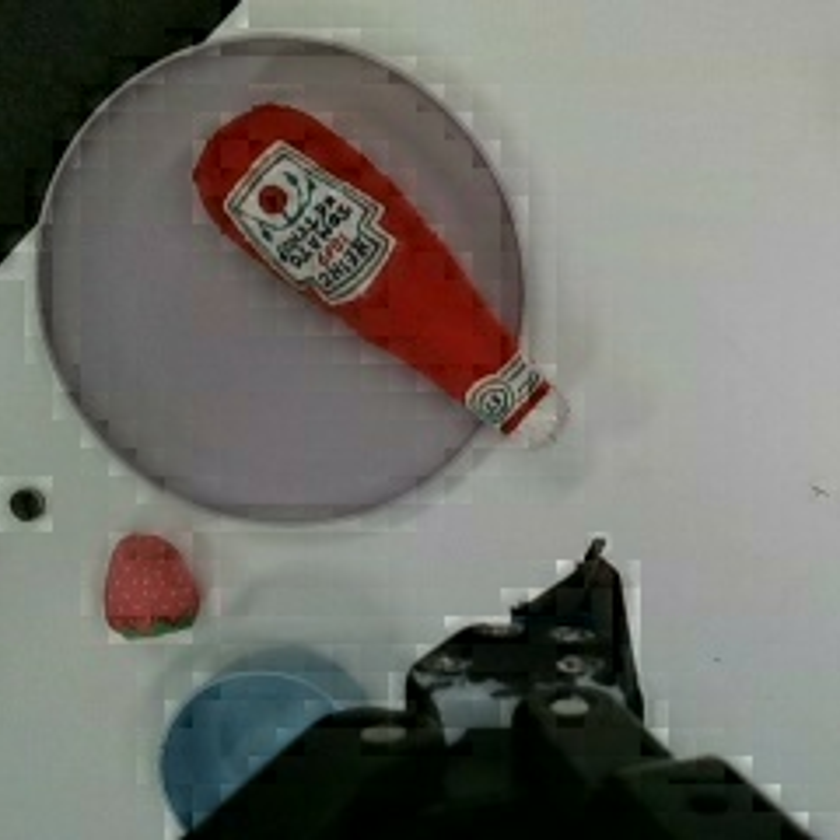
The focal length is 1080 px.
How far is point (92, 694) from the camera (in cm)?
56.5
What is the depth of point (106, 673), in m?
0.57
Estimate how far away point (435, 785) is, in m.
0.11
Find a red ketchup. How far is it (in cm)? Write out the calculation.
Position in the image: (302, 201)
Edge pixels: (214, 135), (555, 391)
Apparent size = √((555 − 214)² + (391 − 135)²) = 426 px
Physical size ≈ 21.2 cm
Depth = focal length × physical size / apparent size = 1080 × 21.2 / 426 = 53.7 cm
